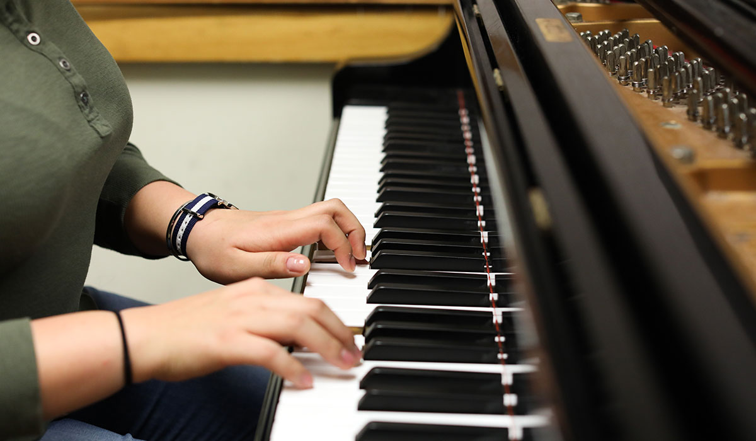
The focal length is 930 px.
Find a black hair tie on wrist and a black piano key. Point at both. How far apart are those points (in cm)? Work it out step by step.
Black hair tie on wrist: pixel (125, 353), depth ≈ 58.5 cm
Black piano key: pixel (435, 350), depth ≈ 62.5 cm
Gap across the image ≈ 19.8 cm
Depth gap = 62.5 - 58.5 = 4.0 cm
Total distance = √(gap across the image² + depth gap²) = √(19.8² + 4.0²) = 20.2 cm
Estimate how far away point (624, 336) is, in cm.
48.9
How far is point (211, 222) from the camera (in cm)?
77.2
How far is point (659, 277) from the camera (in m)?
0.502
